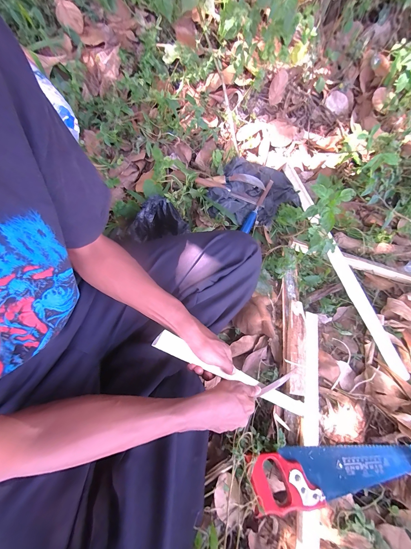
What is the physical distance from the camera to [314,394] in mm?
526

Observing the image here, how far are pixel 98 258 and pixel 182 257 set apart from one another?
5.67 inches

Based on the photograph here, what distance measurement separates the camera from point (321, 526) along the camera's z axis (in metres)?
0.444

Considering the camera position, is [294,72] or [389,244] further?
[294,72]

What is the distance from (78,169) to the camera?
30.9 centimetres

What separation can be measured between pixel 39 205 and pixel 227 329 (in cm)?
45.9

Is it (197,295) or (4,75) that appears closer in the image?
(4,75)

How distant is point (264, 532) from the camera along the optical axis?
1.399 feet

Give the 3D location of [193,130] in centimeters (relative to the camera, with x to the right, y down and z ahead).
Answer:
(-3.7, -44.0, 70.4)

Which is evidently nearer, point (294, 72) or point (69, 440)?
point (69, 440)

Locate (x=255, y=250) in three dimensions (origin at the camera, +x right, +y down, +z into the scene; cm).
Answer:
(9.6, -4.6, 44.2)

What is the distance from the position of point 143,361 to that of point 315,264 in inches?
20.43

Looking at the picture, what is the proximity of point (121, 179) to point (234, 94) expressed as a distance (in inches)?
17.45

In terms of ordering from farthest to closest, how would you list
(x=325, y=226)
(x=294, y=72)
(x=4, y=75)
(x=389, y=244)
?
(x=294, y=72)
(x=389, y=244)
(x=325, y=226)
(x=4, y=75)

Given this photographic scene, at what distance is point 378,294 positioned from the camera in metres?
0.619

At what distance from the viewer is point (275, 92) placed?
745 mm

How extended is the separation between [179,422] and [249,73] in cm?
91.4

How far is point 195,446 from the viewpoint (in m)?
0.417

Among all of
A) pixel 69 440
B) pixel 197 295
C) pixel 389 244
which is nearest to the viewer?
pixel 69 440

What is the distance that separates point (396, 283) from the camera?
0.646 m

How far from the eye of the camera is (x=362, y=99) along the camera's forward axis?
2.481 ft

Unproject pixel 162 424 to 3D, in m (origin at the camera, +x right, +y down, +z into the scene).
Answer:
(-0.060, 0.206, 0.326)

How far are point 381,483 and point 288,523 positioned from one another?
0.649ft
